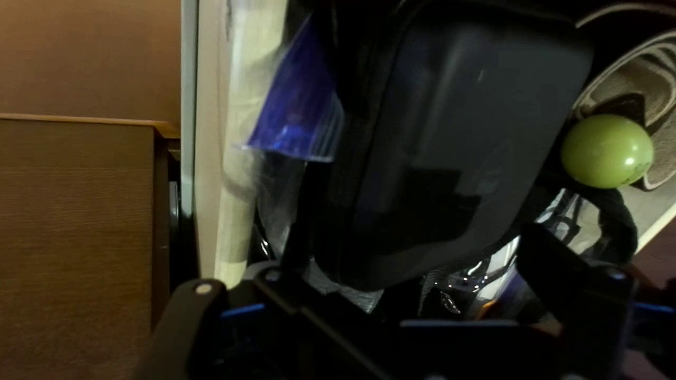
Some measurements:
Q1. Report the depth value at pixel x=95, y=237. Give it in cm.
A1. Approximately 22.9 centimetres

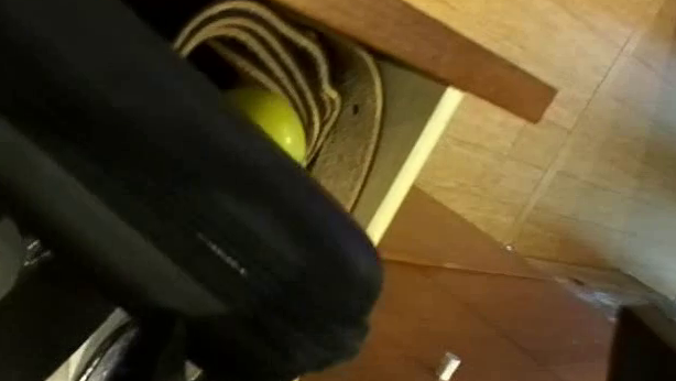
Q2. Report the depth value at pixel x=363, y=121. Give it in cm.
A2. Approximately 33.0 centimetres

